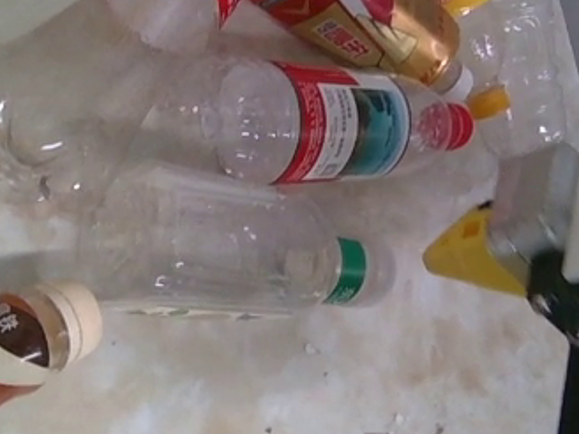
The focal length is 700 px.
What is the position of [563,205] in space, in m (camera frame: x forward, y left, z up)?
(0.206, -0.081, 0.004)

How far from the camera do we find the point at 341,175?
0.366 meters

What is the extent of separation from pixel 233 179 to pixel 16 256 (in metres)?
0.103

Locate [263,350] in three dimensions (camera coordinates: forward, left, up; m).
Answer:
(0.359, 0.013, -0.067)

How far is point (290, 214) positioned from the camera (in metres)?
0.340

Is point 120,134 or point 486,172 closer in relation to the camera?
point 120,134

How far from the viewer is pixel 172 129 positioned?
0.344 meters

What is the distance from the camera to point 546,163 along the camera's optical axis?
0.708 feet

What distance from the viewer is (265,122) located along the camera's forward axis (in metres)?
0.314

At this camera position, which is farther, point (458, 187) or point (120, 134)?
point (458, 187)

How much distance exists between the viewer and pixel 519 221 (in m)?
0.210

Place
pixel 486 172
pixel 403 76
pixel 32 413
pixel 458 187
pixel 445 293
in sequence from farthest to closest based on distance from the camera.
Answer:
pixel 486 172
pixel 458 187
pixel 445 293
pixel 403 76
pixel 32 413

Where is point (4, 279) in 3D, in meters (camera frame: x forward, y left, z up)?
(0.273, 0.112, -0.024)

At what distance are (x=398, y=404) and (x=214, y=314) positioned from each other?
14.9 cm

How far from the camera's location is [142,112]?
1.097 feet

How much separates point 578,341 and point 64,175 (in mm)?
188

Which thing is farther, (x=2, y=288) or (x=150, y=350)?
(x=150, y=350)

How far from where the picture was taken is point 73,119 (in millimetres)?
308

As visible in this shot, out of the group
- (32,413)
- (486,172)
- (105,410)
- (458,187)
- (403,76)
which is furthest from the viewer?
(486,172)

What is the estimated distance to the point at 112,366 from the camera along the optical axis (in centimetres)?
29.8

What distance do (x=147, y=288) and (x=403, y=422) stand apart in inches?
8.10

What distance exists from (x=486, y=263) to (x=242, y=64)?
0.145m

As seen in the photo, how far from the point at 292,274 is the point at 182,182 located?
6.8cm
